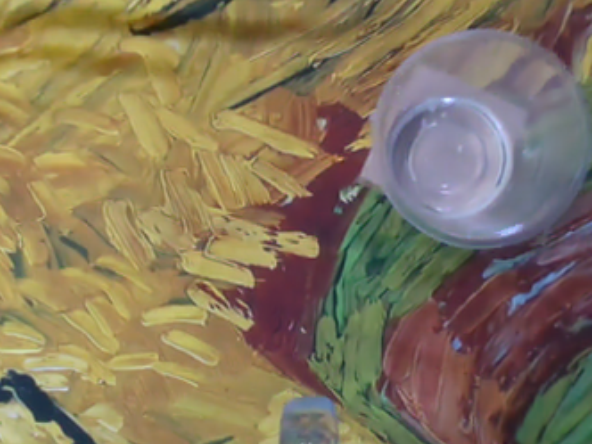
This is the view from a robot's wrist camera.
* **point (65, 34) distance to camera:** 43.1 cm
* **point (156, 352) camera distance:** 43.3 cm
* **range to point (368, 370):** 42.8 cm
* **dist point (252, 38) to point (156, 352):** 17.5 cm
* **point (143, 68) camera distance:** 43.3 cm
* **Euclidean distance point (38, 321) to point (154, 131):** 12.0 cm
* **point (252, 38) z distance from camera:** 43.0 cm
